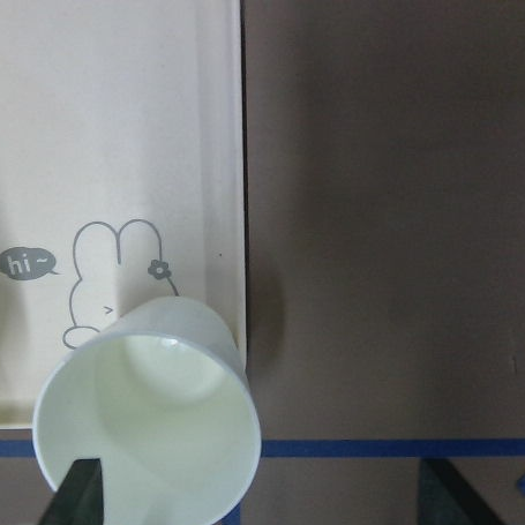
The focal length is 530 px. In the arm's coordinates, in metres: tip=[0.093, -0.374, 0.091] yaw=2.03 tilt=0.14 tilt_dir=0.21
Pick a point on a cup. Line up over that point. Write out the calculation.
Cup: pixel (150, 398)
Going straight down, the gripper lands at: (263, 437)
Offset right in the picture ≈ -0.047 m
Offset up in the picture ≈ -0.015 m, after correcting for the viewing angle (in raw pixels, the point is above the landing spot)
Picture right, in the arm's axes = (cos(yaw), sin(yaw)) = (cos(2.03), sin(2.03)) = (-0.443, 0.896)
Picture up, in the arm's axes = (-sin(yaw), cos(yaw)) = (-0.896, -0.443)
Move = offset right × picture right + offset up × picture up = -0.047 × (-0.443, 0.896) + (-0.015) × (-0.896, -0.443) = (0.034, -0.035) m
New position = tip + move = (0.093, -0.374) + (0.034, -0.035) = (0.127, -0.409) m
Distance to move = √(0.034² + (-0.035)²) = 0.049 m
Lined up before the move (within 0.02 m)? 0.049 ≥ 0.02, so no
